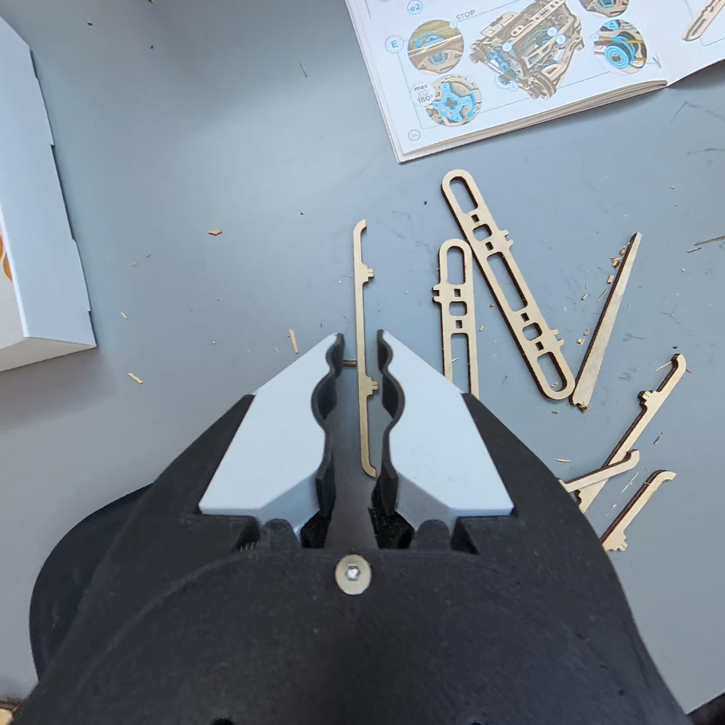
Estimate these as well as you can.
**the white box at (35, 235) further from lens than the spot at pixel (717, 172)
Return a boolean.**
false

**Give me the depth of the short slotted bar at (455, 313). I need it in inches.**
It's about 6.2 inches away.

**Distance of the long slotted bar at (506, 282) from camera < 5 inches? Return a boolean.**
false

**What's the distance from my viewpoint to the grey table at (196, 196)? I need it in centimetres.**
Estimated at 16.0 centimetres.

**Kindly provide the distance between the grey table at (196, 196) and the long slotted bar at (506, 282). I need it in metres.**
They're about 0.169 metres apart.

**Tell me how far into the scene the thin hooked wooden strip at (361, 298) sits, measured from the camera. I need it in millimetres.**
That's 156 millimetres.

